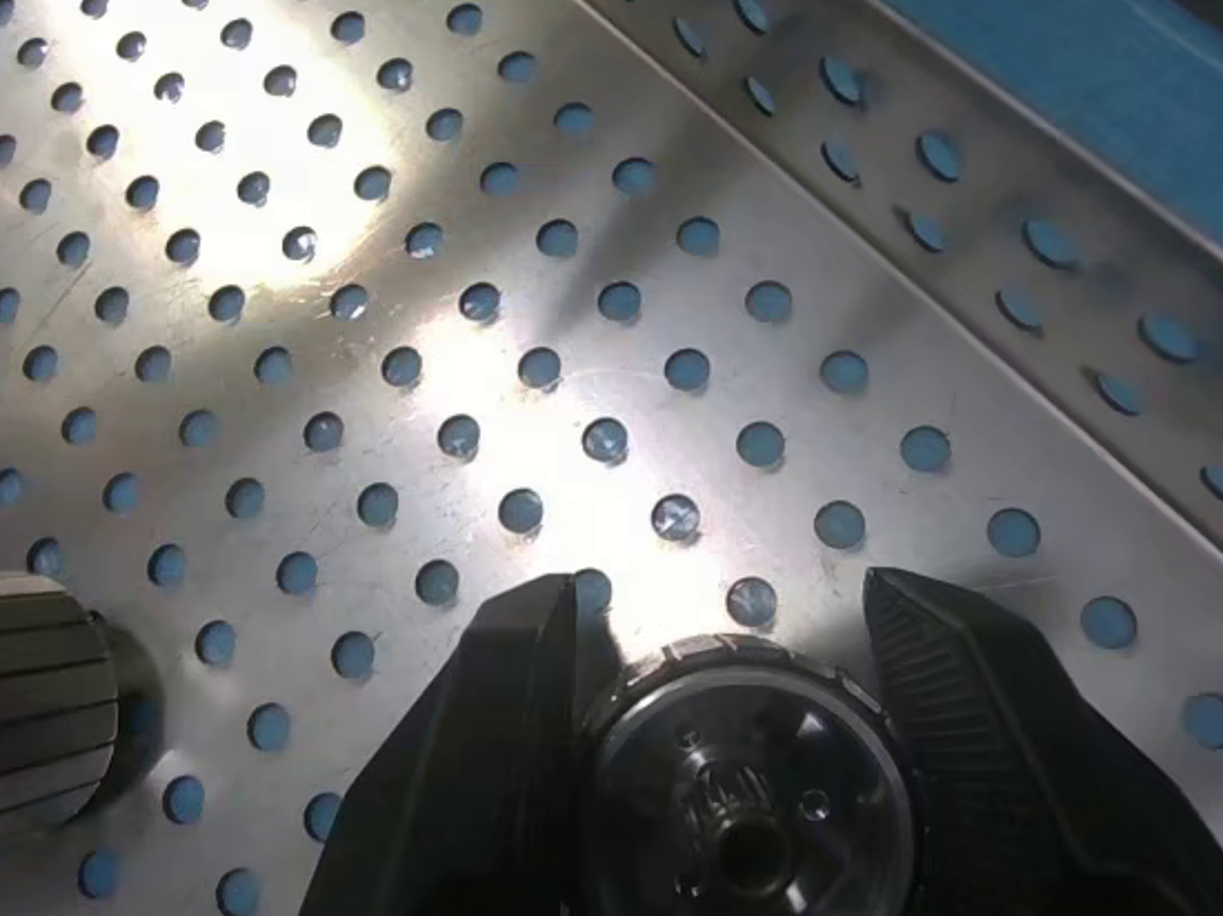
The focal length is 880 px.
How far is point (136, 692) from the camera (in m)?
0.127
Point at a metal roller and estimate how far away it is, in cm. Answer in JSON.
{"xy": [14, 656], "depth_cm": 10.8}
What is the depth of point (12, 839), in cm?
11.1
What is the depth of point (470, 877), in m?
0.063
